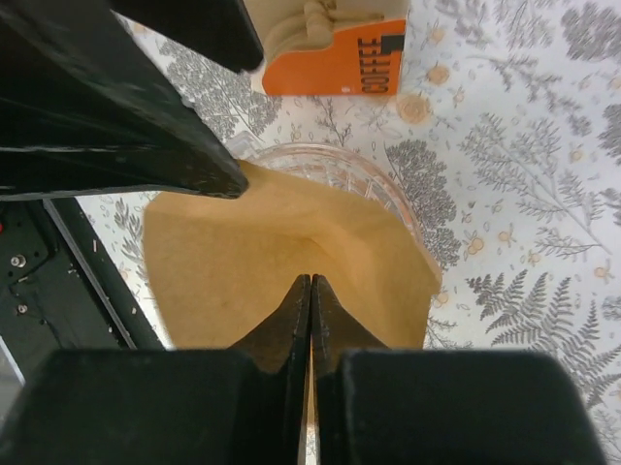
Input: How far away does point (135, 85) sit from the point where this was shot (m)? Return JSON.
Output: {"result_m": 0.082}
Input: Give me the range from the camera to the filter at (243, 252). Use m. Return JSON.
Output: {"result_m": 0.183}
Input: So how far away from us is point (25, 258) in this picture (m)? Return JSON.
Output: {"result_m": 0.418}
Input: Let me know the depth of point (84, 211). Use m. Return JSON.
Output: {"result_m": 0.417}
